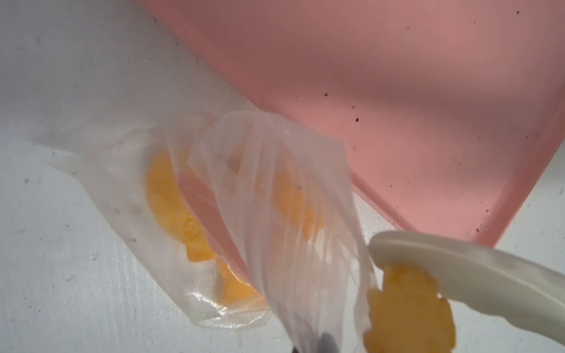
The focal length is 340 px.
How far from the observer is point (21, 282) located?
160mm

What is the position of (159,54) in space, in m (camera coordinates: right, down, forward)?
(-0.055, -0.052, 0.153)

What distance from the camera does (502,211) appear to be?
0.850 feet

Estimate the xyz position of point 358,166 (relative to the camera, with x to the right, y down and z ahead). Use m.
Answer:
(0.047, -0.006, 0.206)

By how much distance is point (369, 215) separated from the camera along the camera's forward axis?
0.730ft

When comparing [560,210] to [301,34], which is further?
[560,210]

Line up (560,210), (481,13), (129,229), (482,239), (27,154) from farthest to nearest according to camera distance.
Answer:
(560,210) → (482,239) → (481,13) → (129,229) → (27,154)

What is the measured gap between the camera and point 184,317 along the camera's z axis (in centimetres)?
19.5

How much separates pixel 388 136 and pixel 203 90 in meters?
0.11

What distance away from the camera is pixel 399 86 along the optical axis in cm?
20.1

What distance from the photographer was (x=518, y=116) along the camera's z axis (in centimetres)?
24.5

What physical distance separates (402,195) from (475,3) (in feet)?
0.41

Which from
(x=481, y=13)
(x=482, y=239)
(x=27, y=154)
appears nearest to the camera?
(x=27, y=154)

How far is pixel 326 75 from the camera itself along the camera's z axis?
0.18m

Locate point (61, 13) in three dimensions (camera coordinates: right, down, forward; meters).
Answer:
(-0.089, -0.062, 0.136)

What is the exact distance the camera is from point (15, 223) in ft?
0.50

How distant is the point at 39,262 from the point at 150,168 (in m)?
0.06

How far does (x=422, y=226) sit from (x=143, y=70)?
19.8 cm

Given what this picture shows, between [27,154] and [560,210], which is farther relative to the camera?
[560,210]

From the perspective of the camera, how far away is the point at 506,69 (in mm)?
228

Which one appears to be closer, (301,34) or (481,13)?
(301,34)

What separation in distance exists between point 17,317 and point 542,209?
1.197 ft

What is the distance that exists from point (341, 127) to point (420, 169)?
68 mm
